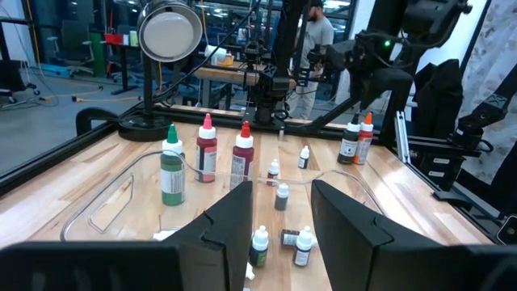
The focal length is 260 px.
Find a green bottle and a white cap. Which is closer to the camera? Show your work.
Green bottle: pixel (171, 162), depth ≈ 36.9 cm
White cap: pixel (261, 241), depth ≈ 29.5 cm
Depths: 29.5 < 36.9
Answer: white cap
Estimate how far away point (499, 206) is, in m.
2.390
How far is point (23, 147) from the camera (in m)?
2.184
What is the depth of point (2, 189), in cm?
36.9
